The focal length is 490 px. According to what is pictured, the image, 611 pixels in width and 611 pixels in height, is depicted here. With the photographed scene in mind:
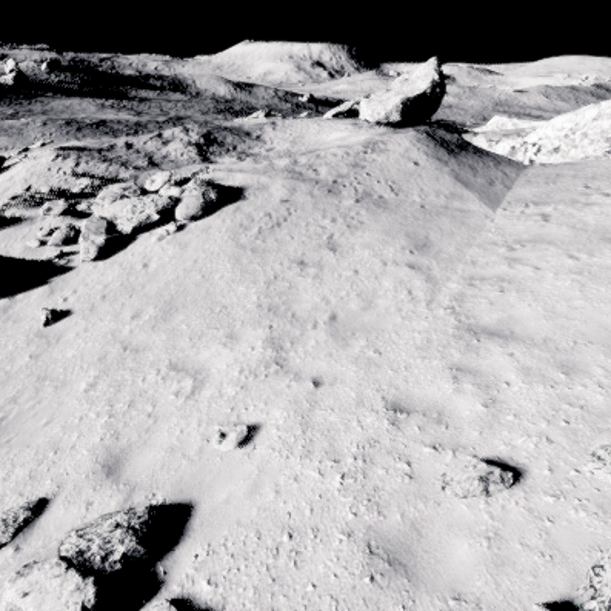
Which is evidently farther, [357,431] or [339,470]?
[357,431]

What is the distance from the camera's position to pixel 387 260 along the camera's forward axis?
11031 mm

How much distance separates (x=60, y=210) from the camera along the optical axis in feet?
52.1

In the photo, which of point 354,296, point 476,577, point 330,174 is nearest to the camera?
point 476,577

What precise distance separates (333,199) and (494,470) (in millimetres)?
10903

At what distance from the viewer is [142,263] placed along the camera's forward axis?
1324 centimetres

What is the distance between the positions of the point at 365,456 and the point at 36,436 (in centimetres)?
542

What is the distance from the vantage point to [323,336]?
884 centimetres

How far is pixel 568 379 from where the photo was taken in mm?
6490

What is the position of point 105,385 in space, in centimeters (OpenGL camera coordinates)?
(-361, -140, -898)

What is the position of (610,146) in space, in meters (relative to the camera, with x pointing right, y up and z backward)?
(10.18, 5.36, -16.23)

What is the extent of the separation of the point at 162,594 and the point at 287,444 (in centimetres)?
217

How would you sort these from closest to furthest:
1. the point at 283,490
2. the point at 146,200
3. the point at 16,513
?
the point at 283,490, the point at 16,513, the point at 146,200

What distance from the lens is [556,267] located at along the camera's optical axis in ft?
31.0

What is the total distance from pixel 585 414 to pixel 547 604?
7.83 ft

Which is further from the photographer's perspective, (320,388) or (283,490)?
(320,388)

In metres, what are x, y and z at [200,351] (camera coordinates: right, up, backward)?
(-1.95, -0.81, -9.24)

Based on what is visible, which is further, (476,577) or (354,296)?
(354,296)

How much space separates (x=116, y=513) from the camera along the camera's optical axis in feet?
20.2

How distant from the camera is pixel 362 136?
885 inches

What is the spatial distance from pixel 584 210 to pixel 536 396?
776cm

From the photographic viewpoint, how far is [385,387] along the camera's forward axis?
7316 millimetres

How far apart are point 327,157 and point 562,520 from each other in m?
16.6
